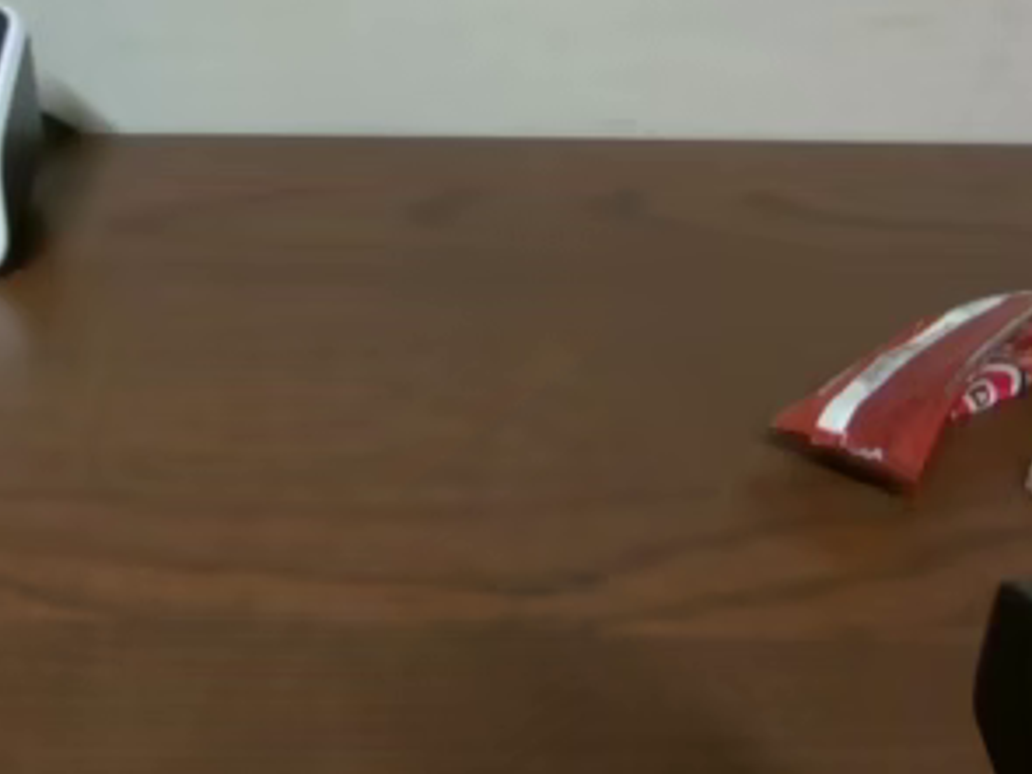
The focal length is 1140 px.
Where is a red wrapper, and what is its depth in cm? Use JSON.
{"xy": [963, 358], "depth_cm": 38.4}
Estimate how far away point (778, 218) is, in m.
0.536
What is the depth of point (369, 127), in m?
0.611
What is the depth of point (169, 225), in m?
0.534
